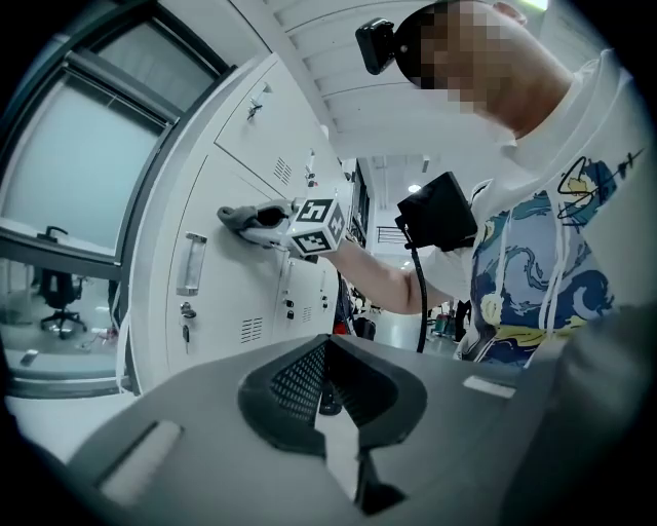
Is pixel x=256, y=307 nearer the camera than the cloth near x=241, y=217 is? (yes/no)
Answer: no
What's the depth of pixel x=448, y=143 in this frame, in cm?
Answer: Close to 115.1 centimeters.
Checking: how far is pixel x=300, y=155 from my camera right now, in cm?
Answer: It's about 46.7 centimeters away.
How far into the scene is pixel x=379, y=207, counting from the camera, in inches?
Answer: 234.5 inches, roughly.
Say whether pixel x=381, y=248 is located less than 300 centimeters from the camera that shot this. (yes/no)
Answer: no
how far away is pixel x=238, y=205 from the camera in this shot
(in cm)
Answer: It's about 29.5 centimeters away.
